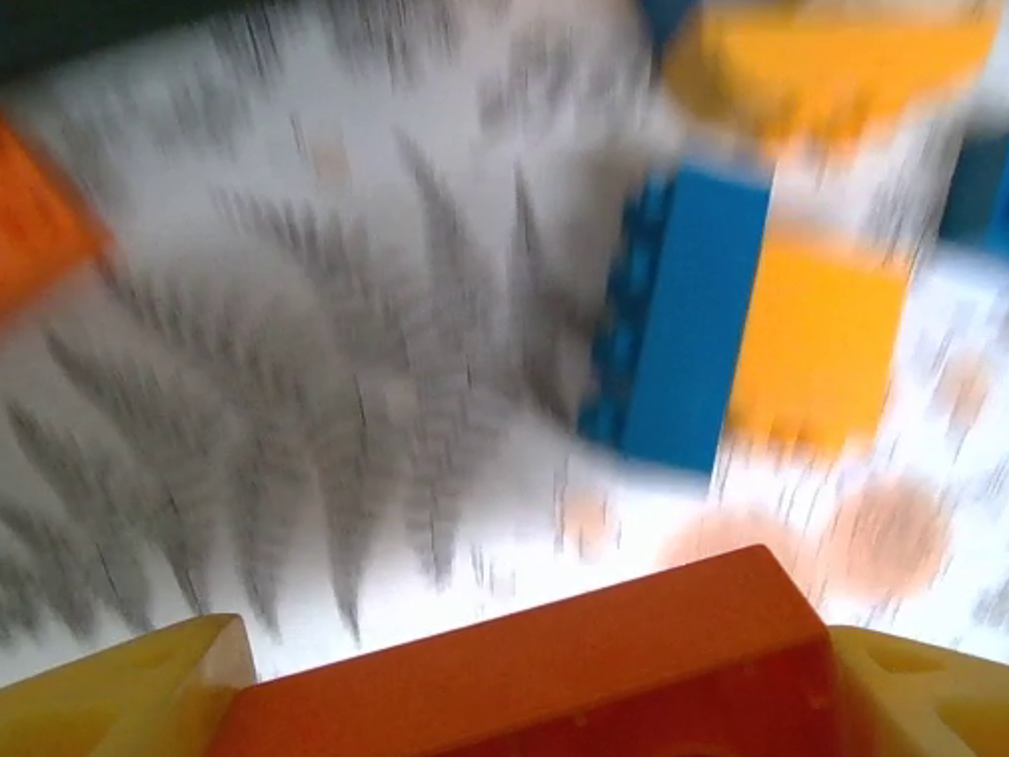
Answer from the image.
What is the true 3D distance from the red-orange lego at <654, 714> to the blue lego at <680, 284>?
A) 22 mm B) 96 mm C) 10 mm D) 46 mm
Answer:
B
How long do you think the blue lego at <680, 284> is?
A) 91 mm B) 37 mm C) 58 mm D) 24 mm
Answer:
C
